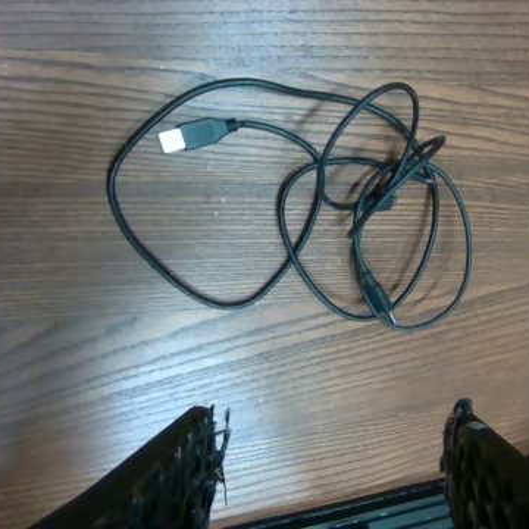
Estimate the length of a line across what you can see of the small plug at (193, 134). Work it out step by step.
True size ≈ 4.8 cm
Opposite edges: (160, 143), (236, 124)
Apparent size = √((236 − 160)² + (143 − 124)²) = 78 px
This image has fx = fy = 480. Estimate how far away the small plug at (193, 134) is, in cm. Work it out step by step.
Depth = focal length × true size / apparent size = 480 × 4.8 / 78 = 29.5 cm
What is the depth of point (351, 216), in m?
0.355
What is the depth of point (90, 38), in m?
0.267
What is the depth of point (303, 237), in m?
0.345
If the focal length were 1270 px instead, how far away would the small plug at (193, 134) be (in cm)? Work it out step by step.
Depth = focal length × true size / apparent size = 1270 × 4.8 / 78 = 78.2 cm
